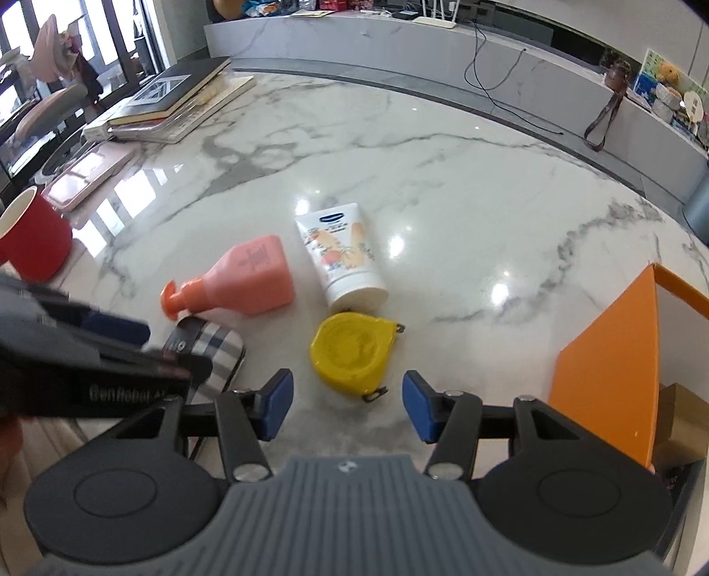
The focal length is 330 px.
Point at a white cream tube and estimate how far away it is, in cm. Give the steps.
Location: (333, 235)
Opposite edges: (317, 270), (372, 252)
Size in the image = sqrt((372 - 317)**2 + (270 - 252)**2) = 58 px
Physical size ~ 4.3 cm
Depth = focal length * physical size / size in the image = 330 * 4.3 / 58 = 24.5 cm
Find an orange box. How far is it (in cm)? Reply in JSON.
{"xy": [597, 380], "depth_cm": 14.3}
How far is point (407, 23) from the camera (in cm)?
119.2
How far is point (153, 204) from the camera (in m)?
0.33
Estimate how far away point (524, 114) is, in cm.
124.3
